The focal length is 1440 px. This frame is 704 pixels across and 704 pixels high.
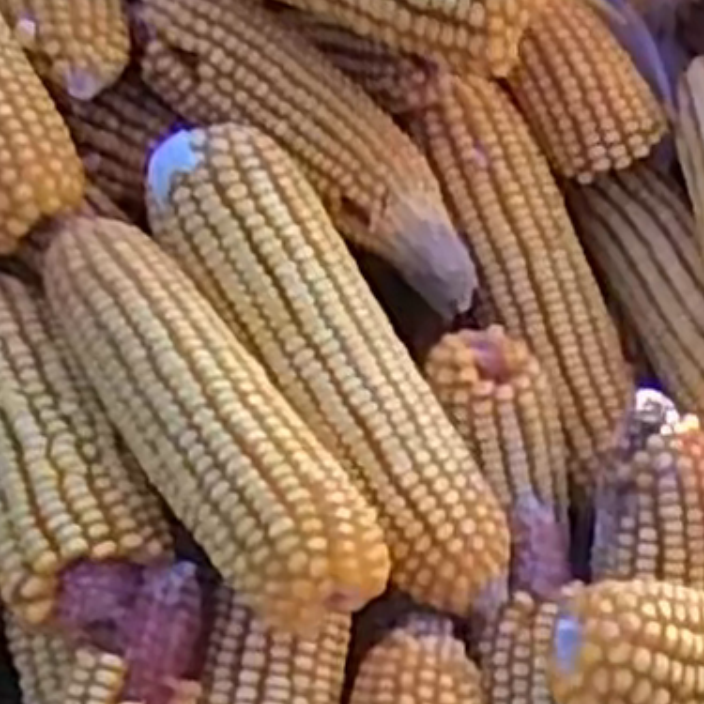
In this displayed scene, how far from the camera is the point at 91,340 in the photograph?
497mm

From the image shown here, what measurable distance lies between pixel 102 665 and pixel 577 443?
202 millimetres

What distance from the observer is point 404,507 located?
1.615 feet

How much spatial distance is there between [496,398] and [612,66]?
160 millimetres

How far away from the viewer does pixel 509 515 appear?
1.708 ft

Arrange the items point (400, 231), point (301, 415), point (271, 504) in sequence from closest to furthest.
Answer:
point (271, 504)
point (301, 415)
point (400, 231)

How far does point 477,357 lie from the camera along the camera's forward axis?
531mm

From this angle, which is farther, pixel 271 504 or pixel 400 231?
pixel 400 231

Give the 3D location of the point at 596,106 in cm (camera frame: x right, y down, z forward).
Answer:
(10.0, -10.1, 58.6)

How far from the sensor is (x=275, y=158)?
0.530 m

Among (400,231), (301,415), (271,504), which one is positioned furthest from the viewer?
(400,231)

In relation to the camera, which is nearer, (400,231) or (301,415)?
(301,415)

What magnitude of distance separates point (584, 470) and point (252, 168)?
17.4cm

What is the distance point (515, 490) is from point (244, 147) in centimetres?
15.8

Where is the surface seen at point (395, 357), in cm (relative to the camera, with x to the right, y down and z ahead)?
(1.6, 0.2, 51.6)

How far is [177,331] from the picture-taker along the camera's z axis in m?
0.486

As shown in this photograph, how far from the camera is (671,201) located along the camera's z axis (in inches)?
23.91

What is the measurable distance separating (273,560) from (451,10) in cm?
20.8

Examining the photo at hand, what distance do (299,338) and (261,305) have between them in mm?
18

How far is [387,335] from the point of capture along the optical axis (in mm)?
520

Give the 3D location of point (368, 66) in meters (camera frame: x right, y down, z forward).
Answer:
(0.007, -0.112, 0.571)

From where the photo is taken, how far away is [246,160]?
1.709ft
